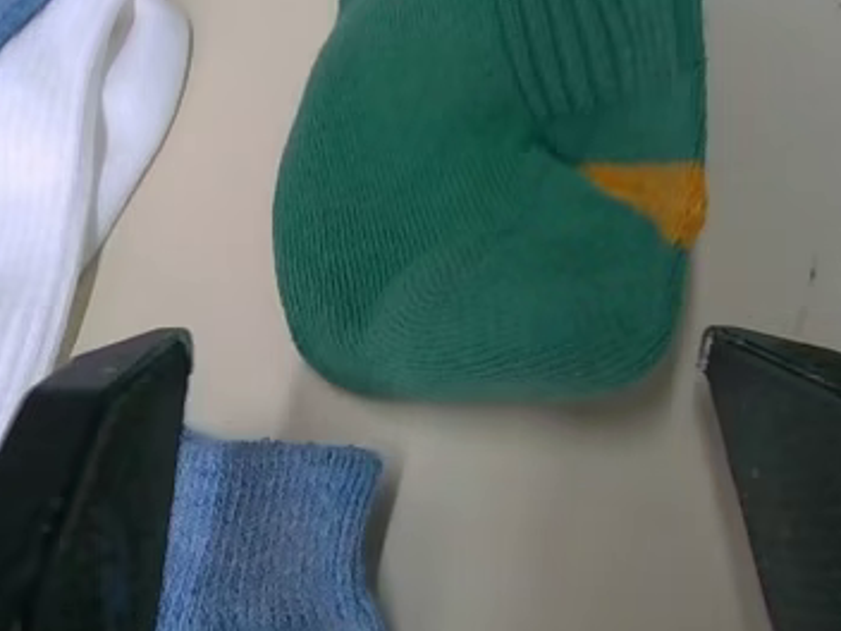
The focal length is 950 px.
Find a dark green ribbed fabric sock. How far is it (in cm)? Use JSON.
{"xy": [490, 194], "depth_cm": 11.2}
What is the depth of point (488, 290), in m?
0.114
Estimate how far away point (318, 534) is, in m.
0.111
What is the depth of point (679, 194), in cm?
11.7
